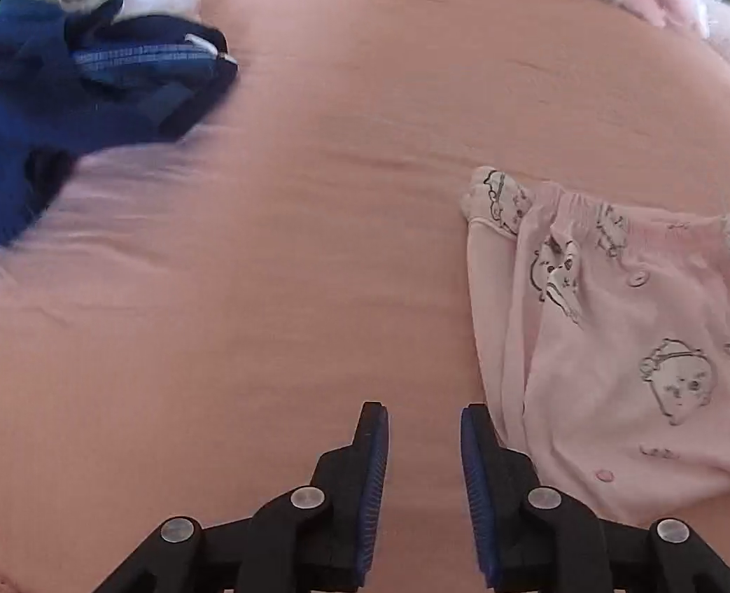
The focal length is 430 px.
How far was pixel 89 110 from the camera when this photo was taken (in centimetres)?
18.0

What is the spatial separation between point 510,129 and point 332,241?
0.153 metres

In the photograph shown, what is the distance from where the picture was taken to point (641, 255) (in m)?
0.207

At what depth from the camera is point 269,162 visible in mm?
230

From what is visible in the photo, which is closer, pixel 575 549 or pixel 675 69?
pixel 575 549

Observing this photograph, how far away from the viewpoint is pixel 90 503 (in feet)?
0.448

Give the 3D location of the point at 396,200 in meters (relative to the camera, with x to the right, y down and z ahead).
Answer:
(0.016, -0.050, 0.222)

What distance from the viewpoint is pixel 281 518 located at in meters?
0.072

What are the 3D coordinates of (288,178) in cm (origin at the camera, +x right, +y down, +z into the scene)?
(-4.2, -6.3, 22.6)

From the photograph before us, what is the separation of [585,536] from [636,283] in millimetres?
179

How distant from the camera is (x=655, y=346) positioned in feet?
0.589

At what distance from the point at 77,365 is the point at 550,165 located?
0.289m

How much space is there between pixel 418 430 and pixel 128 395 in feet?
0.403

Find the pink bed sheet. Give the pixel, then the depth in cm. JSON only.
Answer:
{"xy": [302, 215], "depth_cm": 21.3}

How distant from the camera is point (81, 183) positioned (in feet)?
0.703

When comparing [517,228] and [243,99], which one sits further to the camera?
[243,99]

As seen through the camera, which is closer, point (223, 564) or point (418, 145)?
point (223, 564)

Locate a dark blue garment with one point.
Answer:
(29, 132)

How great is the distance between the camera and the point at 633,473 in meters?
0.150
